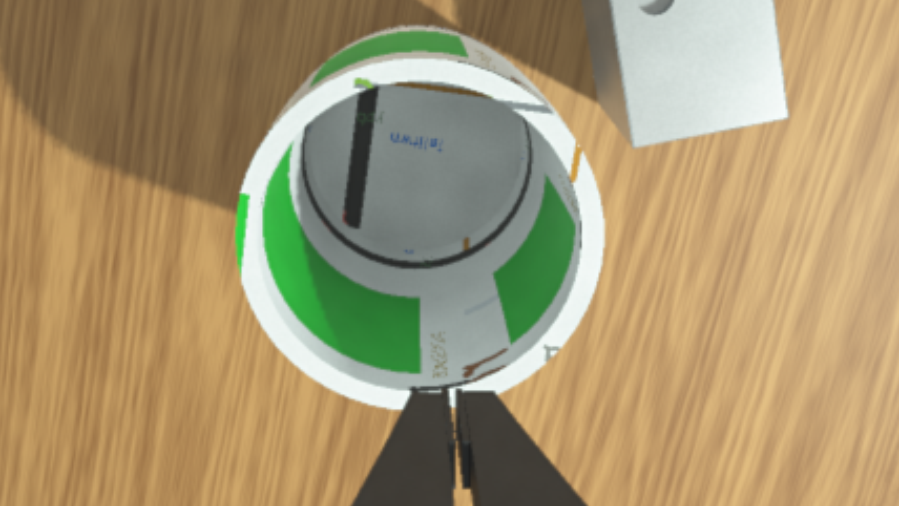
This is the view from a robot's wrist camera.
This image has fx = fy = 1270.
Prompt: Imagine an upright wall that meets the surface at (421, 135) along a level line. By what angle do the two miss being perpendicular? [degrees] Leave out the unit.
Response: 0

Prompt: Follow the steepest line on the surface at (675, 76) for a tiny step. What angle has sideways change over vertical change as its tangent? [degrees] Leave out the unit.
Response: 90

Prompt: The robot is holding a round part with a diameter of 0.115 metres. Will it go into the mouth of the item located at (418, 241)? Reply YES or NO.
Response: NO.

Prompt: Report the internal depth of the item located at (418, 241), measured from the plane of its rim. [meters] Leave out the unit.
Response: 0.090

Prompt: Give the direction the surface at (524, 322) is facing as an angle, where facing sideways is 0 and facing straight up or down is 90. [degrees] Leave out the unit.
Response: 1

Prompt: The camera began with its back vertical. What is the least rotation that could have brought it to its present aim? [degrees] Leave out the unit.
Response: 72

